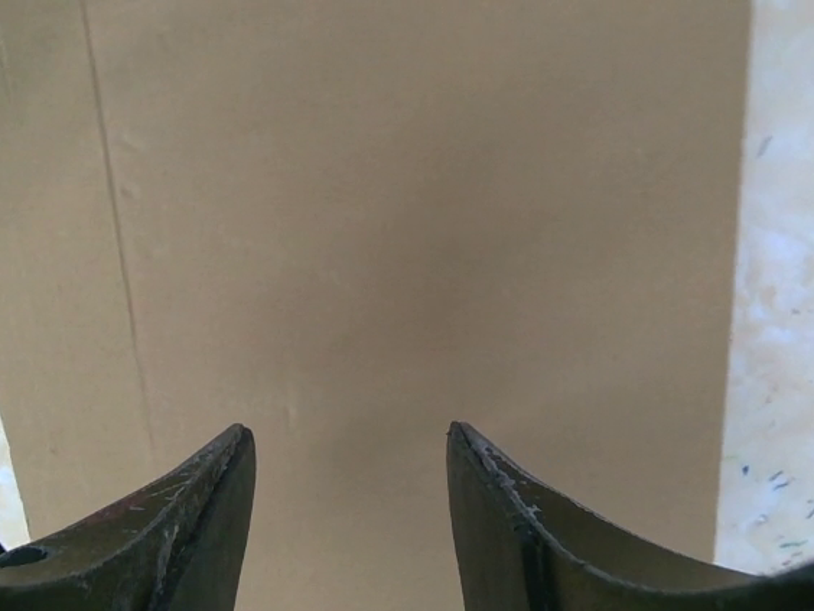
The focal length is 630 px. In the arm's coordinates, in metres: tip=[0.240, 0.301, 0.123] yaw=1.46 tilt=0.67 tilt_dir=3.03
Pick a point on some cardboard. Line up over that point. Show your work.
Cardboard: pixel (347, 223)
Going straight down, the gripper lands at: (352, 392)
Offset right in the picture ~ -0.002 m
Offset up in the picture ~ 0.050 m
Picture right, in the arm's axes = (cos(yaw), sin(yaw)) = (cos(1.46), sin(1.46)) = (0.111, 0.994)
Picture up, in the arm's axes = (-sin(yaw), cos(yaw)) = (-0.994, 0.111)
Move = offset right * picture right + offset up * picture up = -0.002 * (0.111, 0.994) + 0.050 * (-0.994, 0.111) = (-0.050, 0.004) m
Goal = tip + move = (0.240, 0.301) + (-0.050, 0.004) = (0.190, 0.305) m
Distance to move = sqrt((-0.050)**2 + 0.004**2) = 0.050 m
Lined up already (within 0.02 m)? 0.050 >= 0.02, so no
